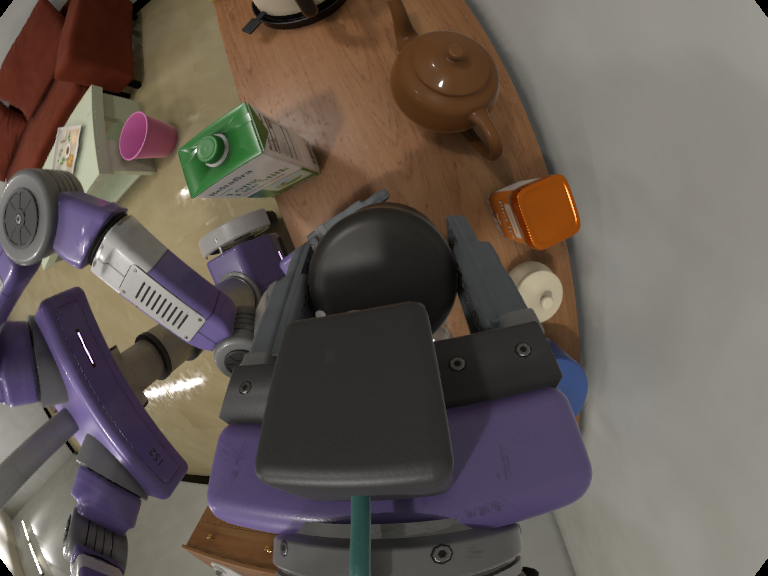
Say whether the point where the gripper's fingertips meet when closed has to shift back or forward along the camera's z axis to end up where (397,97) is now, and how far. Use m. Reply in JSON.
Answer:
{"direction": "forward", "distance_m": 0.131}

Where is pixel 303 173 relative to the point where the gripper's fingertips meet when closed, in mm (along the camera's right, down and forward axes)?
(-104, -129, 182)

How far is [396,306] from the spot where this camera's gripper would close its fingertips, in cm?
10.4

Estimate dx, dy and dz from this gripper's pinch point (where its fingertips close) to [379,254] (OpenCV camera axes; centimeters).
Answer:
(-0.1, 0.7, -4.0)

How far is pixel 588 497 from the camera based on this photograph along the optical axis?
1.583ft

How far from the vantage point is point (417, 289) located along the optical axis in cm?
12.0

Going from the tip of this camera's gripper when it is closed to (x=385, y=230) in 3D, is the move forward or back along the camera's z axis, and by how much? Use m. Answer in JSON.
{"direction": "back", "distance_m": 0.043}

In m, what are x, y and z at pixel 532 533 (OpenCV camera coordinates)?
(0.685, 1.133, 0.825)

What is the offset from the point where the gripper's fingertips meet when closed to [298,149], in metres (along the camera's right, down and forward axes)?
(-0.104, -0.149, 0.151)

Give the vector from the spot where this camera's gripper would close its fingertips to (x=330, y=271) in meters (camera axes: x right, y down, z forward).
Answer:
(-0.022, 0.014, -0.037)

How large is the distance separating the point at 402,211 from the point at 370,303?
4.2cm

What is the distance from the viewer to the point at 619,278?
293mm

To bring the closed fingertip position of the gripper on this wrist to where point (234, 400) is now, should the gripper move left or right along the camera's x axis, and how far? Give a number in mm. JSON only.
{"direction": "left", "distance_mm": 43}

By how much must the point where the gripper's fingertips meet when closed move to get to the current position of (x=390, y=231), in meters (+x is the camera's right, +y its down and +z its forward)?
(0.004, -0.002, -0.043)

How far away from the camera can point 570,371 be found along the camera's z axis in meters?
0.37

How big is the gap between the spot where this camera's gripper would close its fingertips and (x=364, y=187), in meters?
0.27

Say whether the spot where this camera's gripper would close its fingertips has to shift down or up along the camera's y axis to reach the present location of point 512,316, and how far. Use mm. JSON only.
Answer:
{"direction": "down", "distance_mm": 30}

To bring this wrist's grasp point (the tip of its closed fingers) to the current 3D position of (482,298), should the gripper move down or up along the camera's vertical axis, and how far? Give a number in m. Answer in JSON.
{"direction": "down", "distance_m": 0.025}

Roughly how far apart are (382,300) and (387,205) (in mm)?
50

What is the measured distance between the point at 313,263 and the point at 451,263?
2.37 inches
